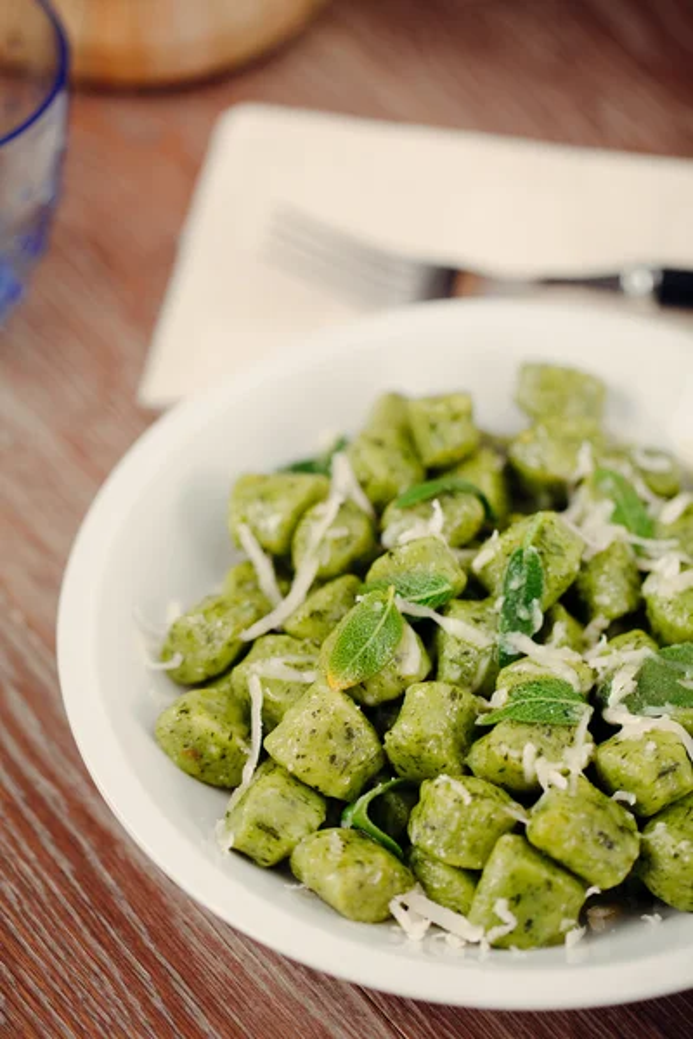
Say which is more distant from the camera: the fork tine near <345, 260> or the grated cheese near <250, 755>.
The fork tine, I'd say.

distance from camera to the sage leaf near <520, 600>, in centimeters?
40.3 centimeters or so.

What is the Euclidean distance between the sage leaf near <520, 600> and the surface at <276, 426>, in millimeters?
It's about 100 millimeters.

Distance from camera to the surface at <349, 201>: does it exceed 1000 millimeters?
Nope

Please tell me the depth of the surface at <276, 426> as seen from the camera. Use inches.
The surface at <276, 426> sits about 18.6 inches away.

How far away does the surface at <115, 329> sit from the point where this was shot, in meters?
0.568 meters, roughly.

